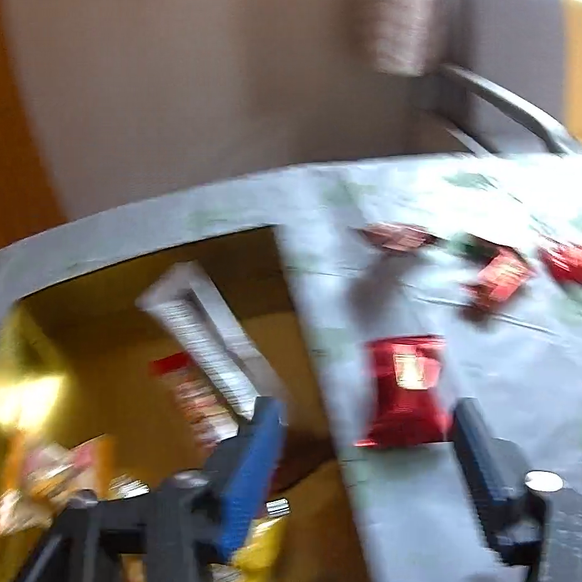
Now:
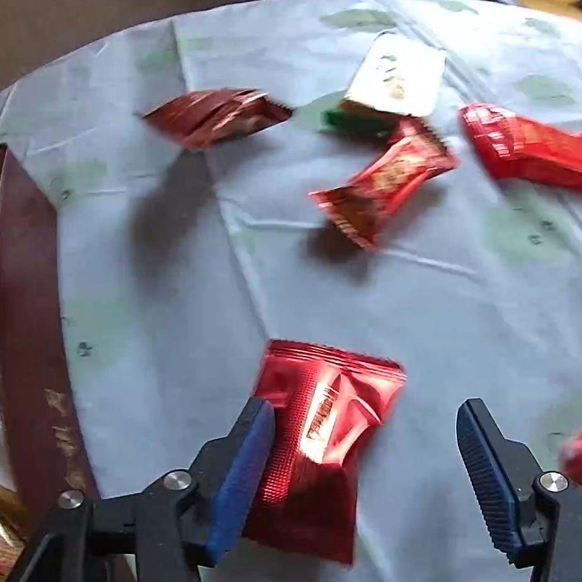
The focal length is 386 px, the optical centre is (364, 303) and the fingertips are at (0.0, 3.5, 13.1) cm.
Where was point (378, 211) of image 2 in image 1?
[494, 295]
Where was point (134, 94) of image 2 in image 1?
[329, 216]
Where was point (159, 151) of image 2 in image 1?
[358, 254]
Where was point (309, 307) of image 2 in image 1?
[458, 341]
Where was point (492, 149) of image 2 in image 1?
[557, 265]
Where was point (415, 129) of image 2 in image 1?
[511, 253]
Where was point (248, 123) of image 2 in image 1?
[416, 243]
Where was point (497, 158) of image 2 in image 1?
[560, 270]
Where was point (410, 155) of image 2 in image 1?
[510, 268]
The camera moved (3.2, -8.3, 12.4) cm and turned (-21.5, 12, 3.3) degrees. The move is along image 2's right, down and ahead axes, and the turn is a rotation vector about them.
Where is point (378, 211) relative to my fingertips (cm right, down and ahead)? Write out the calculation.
Match in image 1: (494, 295)
Lens distortion: small
Without the rotation = (494, 295) rotated by (21.5, -12, -3.3) degrees = (410, 140)
Parallax in y = 140 − 211 = -71 px
Pixels from centre = 140 − 303 = -163 px
Depth = (focal length × move down − pixels from centre × move ahead) ÷ parallax = (386 × (-8.3) − (-163) × 12.4) ÷ (-71) = (-3203.8 − (-2021.2)) ÷ (-71) = -1182.6 ÷ (-71) = 16.7 cm
Right of the camera = (x − centre x) × depth ÷ focal length = (378 − 364) × 16.7 ÷ 386 = 0.6 cm
Down from the camera = (y − centre y) × depth ÷ focal length = (211 − 303) × 16.7 ÷ 386 = -4.0 cm
Offset = (right, down, depth) − fingertips = (0.6, -4.0, 16.7) − (0.0, 3.5, 13.1) = (0.6, -7.5, 3.6) cm
Between the fingers? no
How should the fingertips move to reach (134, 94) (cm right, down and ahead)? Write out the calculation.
Match in image 1: (329, 216)
Lens distortion: too large to triangulate
Depth ≈ 19.6 cm
Right of the camera ≈ -15.5 cm
Down from the camera ≈ -14.1 cm
Offset = (right, down, depth) − fingertips = (-15.5, -14.1, 19.6) − (0.0, 3.5, 13.1) = (-15.5, -17.6, 6.5) cm
Between the fingers? no
